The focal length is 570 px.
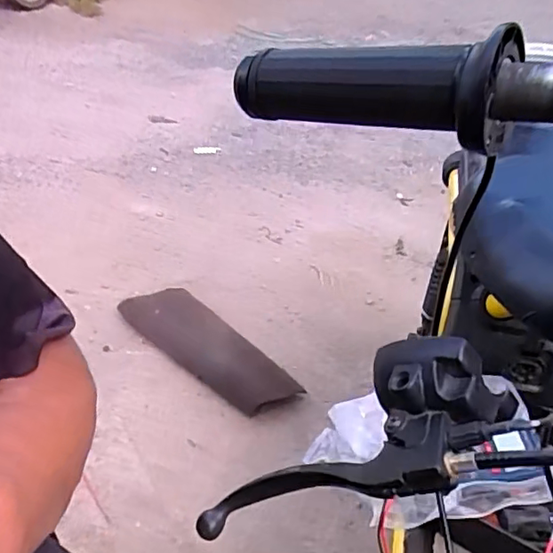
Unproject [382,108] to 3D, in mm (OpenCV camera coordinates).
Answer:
(46, -73, 249)

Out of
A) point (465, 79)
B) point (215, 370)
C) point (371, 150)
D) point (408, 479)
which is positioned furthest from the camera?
point (371, 150)

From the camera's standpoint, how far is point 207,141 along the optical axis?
7.254 feet

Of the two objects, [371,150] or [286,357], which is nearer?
[286,357]

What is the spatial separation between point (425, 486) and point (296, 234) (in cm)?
163.2

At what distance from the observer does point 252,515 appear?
1125mm

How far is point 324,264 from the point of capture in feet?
5.726

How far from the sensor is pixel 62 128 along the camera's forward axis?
7.654ft

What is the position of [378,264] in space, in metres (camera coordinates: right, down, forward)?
(0.322, -0.038, 1.806)

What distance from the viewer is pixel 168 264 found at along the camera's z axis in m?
1.689

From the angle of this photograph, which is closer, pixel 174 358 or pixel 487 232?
pixel 487 232

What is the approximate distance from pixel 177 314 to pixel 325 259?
54.5 centimetres

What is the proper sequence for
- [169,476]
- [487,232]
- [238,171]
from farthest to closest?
[238,171] > [169,476] > [487,232]

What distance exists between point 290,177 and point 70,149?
88.0cm

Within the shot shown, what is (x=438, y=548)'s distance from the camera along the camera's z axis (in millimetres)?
700

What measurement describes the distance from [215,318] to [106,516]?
1.839 feet

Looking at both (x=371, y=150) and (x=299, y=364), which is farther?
(x=371, y=150)

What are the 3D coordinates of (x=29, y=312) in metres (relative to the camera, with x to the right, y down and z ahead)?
(-0.133, 0.019, 0.309)

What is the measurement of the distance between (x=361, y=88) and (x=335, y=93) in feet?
0.048

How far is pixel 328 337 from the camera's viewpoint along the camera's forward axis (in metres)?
1.513

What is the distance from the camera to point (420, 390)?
0.877 feet

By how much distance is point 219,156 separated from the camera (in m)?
2.177

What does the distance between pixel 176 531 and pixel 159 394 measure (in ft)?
1.123
